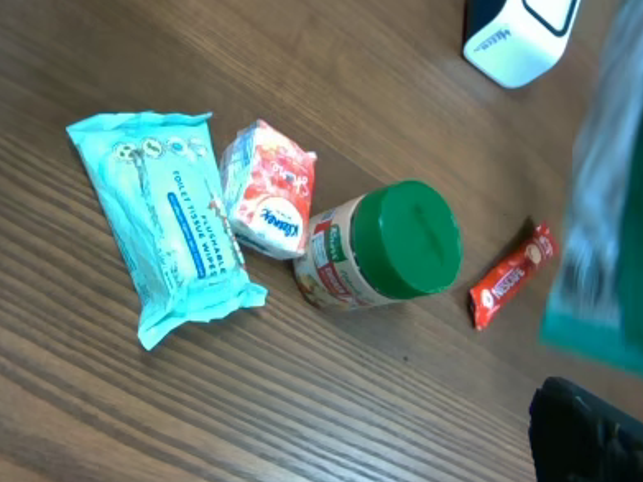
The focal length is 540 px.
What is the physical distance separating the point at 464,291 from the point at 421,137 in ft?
0.44

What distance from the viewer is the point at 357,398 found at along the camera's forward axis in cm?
36.2

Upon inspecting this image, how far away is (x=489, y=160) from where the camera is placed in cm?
52.3

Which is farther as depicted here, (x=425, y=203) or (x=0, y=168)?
(x=425, y=203)

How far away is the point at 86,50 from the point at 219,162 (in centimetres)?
10.3

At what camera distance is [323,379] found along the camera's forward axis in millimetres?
348

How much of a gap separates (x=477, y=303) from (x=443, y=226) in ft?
0.48

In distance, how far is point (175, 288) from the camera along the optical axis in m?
0.26

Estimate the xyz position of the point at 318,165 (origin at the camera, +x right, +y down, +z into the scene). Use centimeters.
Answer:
(-0.3, -5.5, 38.7)

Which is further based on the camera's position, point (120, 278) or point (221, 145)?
point (221, 145)

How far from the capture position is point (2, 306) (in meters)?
0.24

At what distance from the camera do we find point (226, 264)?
27.5 centimetres

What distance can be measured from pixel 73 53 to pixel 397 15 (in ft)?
1.01

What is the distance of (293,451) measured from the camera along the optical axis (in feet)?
1.06

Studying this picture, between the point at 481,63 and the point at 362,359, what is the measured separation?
1.096 ft

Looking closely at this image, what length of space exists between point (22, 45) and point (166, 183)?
0.372 ft

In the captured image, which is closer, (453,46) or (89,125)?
(89,125)

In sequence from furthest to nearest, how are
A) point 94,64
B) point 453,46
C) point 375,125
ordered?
point 453,46, point 375,125, point 94,64

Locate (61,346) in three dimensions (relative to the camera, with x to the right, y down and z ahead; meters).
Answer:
(-0.129, 0.053, 0.253)

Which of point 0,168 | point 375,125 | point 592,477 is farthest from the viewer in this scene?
point 375,125

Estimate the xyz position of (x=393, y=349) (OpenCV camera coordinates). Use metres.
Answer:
(0.050, 0.077, 0.392)

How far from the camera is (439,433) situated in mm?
401

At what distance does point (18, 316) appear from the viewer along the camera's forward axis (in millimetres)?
244
